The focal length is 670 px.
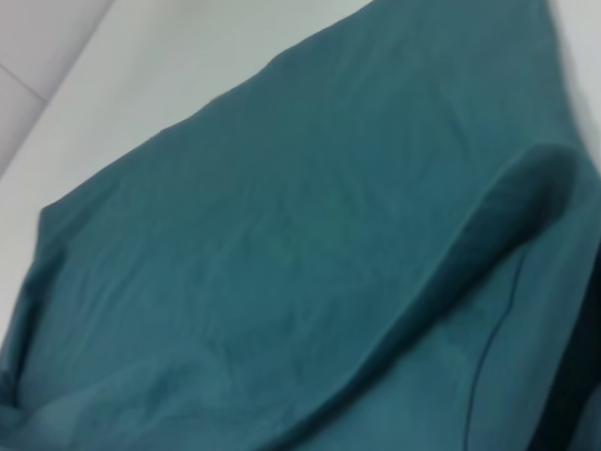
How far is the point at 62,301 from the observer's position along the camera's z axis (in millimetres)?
554

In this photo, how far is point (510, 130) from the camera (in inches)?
13.14

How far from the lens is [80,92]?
97.9cm

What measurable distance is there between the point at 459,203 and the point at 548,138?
50 mm

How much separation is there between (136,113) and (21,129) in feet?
1.30

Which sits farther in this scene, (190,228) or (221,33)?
(221,33)

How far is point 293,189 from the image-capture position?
429mm

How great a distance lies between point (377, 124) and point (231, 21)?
0.37 m

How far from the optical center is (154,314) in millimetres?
447

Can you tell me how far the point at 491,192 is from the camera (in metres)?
0.30

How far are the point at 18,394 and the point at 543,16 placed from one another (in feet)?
1.47

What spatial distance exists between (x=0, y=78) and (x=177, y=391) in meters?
0.83

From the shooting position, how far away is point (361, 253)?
0.35 metres

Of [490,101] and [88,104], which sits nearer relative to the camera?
[490,101]

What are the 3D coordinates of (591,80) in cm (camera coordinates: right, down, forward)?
(13.7, -6.8, 31.9)

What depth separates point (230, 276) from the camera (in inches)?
16.34

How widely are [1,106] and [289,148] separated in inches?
29.20

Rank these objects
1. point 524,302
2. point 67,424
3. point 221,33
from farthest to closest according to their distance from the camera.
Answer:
point 221,33
point 67,424
point 524,302

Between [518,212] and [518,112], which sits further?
[518,112]

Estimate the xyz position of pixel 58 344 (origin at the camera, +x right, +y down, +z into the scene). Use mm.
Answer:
(-182, 90, 513)

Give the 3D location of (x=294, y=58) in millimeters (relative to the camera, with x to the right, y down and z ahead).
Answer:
(-4, -136, 550)

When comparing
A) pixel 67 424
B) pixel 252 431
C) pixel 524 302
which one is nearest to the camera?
pixel 524 302

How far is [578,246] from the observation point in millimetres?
270
